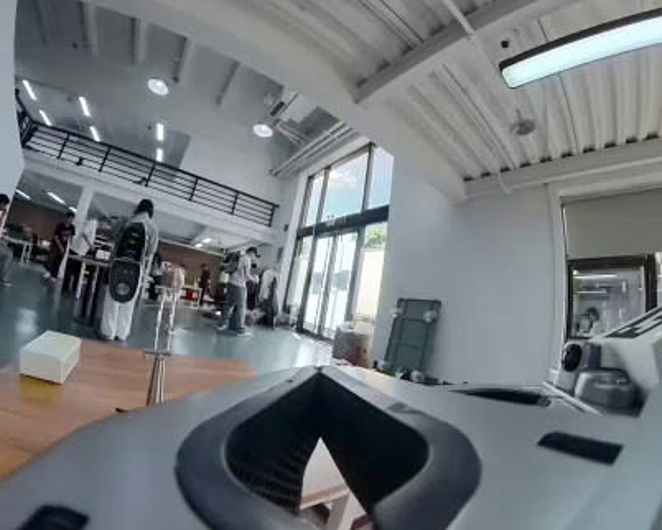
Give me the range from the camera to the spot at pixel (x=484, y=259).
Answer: 264.3 cm
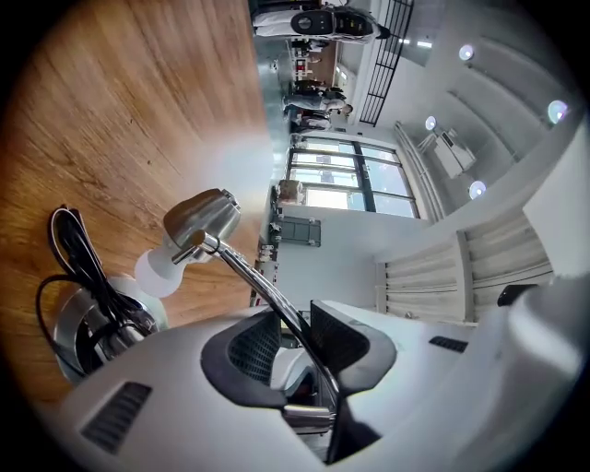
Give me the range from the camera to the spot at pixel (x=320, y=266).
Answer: 290.9 cm
